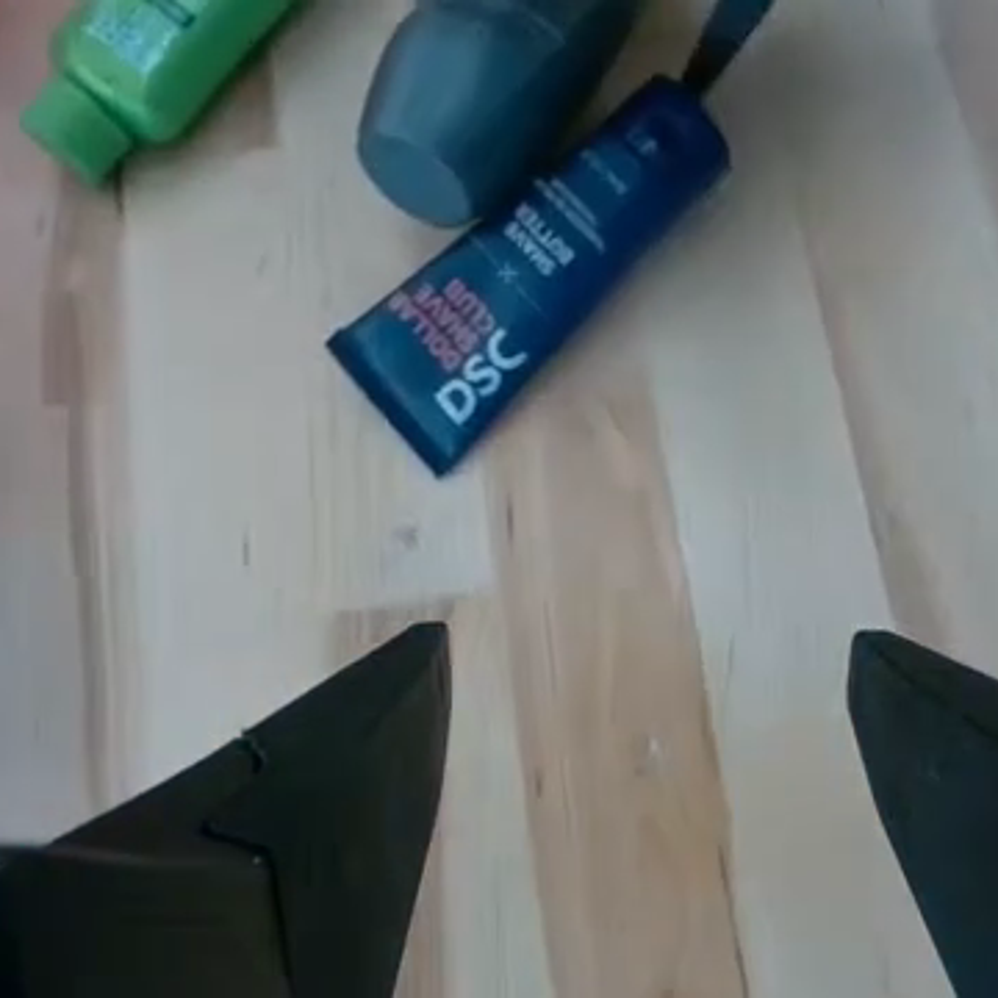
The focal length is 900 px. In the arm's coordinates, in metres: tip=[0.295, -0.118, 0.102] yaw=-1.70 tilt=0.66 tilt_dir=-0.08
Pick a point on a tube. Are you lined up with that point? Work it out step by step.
Tube: pixel (536, 278)
Spot straight below the gripper: (634, 723)
Gap right in the image ≈ -0.021 m
Gap up in the image ≈ 0.100 m
Image right, in the arm's axes = (cos(yaw), sin(yaw)) = (cos(-1.70), sin(-1.70)) = (-0.129, -0.992)
Image up, in the arm's axes = (-sin(yaw), cos(yaw)) = (0.992, -0.129)
Move = gap right * image right + gap up * image up = -0.021 * (-0.129, -0.992) + 0.100 * (0.992, -0.129) = (0.102, 0.008) m
New position = tip + move = (0.295, -0.118) + (0.102, 0.008) = (0.397, -0.110) m
Distance to move = sqrt(0.102^2 + 0.008^2) = 0.102 m
Lined up (within 0.02 m)? 0.102 >= 0.02, so no
